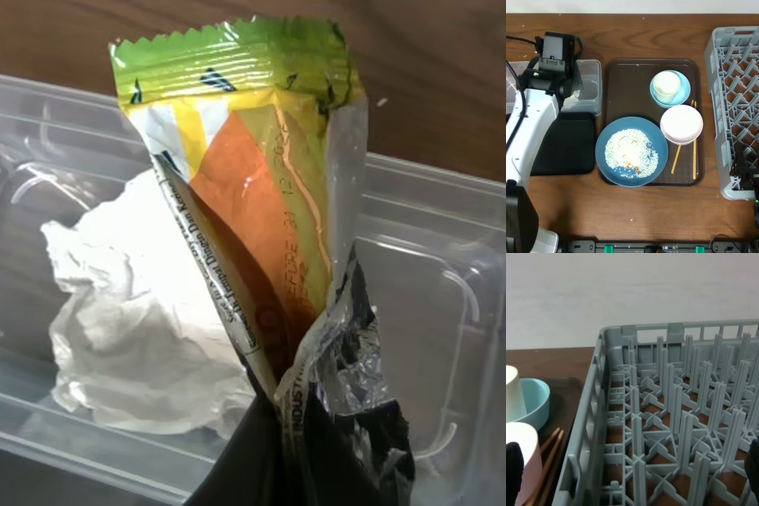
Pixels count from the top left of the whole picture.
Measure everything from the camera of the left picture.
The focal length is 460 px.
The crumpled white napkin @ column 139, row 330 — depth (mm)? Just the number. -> 235
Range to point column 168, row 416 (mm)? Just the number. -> 197
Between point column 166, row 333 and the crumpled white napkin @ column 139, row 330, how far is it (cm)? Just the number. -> 1.4
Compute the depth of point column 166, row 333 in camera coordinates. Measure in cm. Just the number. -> 23.4
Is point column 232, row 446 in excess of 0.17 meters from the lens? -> Nope
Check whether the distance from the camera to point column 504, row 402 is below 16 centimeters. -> Nope
